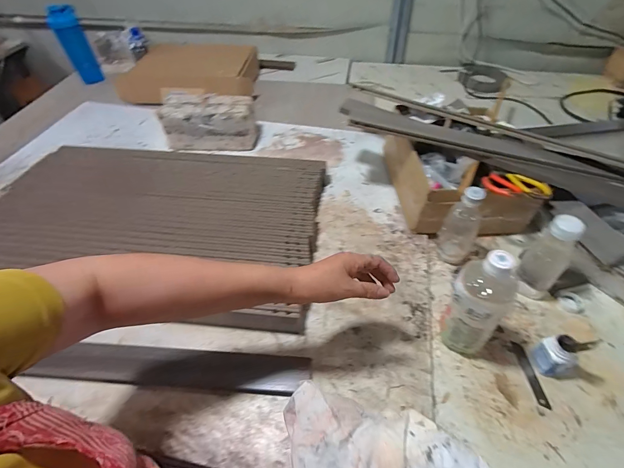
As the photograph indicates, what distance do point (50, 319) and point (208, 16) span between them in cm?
159.7

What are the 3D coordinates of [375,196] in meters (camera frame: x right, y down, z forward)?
(0.151, -0.089, 0.775)

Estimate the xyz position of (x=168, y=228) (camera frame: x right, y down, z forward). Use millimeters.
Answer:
(-278, -11, 651)

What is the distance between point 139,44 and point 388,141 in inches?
43.69

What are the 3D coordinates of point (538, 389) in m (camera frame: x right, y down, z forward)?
(0.341, 0.234, 0.492)

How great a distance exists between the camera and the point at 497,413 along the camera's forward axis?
0.471 metres

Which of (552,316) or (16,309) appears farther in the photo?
(552,316)

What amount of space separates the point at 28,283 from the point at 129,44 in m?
1.446

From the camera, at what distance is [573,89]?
3.748ft

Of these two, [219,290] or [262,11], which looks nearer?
[219,290]

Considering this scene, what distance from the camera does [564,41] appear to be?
3.907ft

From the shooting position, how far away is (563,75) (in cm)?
120.2

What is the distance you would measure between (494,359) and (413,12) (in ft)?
3.876

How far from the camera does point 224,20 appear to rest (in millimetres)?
1391

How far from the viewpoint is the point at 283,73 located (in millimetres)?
1288

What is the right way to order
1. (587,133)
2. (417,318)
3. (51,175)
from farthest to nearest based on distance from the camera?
(587,133) > (51,175) > (417,318)

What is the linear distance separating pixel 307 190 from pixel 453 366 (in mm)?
431

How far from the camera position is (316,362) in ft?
1.681

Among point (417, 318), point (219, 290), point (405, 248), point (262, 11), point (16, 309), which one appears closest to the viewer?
point (16, 309)

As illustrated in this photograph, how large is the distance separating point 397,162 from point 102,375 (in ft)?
2.353

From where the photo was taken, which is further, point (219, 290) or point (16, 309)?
point (219, 290)

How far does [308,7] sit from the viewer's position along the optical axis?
127.7 centimetres

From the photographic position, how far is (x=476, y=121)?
0.702m
